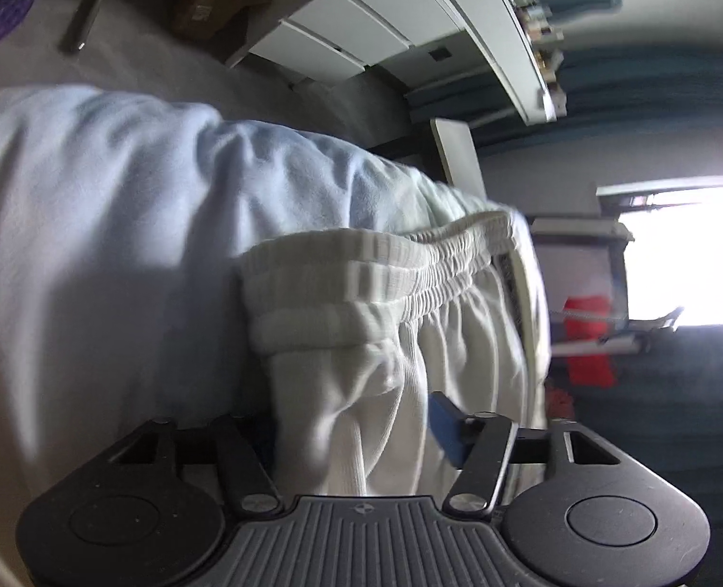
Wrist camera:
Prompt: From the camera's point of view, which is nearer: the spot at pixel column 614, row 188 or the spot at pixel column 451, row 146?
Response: The spot at pixel column 451, row 146 is closer.

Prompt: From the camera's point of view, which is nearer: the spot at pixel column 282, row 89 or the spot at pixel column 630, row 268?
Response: The spot at pixel column 282, row 89 is closer.

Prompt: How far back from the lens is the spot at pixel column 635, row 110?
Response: 125 centimeters or so.

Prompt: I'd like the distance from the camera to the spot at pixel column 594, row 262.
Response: About 156 centimeters.

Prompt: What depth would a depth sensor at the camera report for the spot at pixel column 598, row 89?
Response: 134 centimeters.

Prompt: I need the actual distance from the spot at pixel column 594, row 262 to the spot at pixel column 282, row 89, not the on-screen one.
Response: It comes to 166 centimeters.

